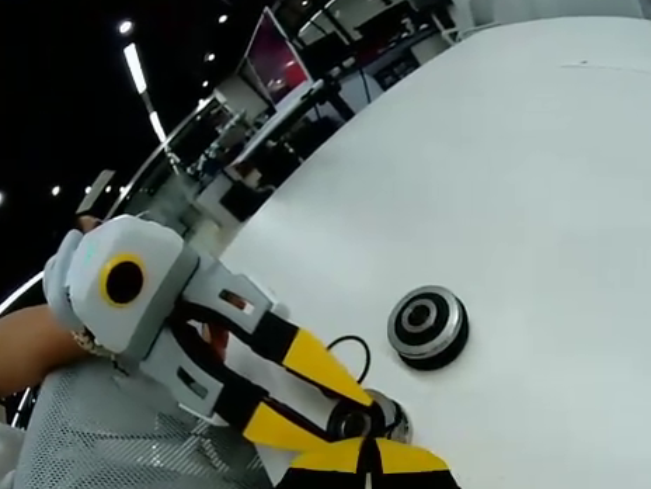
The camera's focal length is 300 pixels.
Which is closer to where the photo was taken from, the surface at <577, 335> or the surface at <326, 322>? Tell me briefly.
The surface at <577, 335>.
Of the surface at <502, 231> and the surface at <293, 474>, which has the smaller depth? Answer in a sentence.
Pretty sure it's the surface at <293, 474>.
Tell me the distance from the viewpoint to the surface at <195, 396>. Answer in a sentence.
That's 132 mm.
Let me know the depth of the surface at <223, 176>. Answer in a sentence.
It's 3655 mm away.
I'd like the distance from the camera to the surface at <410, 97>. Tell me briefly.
Looks like 516 mm.
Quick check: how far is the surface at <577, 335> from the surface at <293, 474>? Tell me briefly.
Looks like 130 mm.
